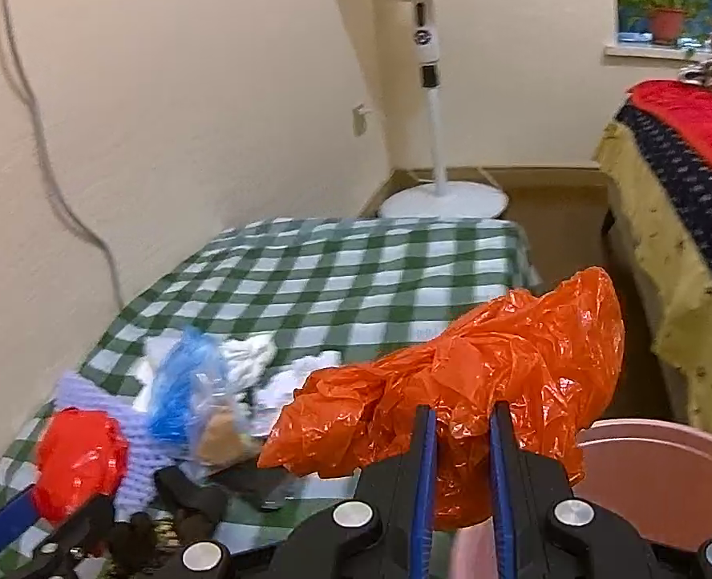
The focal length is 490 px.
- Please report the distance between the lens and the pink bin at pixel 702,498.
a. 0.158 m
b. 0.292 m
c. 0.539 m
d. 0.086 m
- b
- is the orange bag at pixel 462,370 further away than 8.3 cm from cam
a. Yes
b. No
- a
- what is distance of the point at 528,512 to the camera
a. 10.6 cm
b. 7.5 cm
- b
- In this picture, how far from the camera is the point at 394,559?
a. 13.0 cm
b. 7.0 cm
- b
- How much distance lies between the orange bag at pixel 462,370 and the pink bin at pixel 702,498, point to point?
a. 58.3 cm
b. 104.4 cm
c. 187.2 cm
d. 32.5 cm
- d
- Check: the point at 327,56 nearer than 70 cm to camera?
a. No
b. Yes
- a
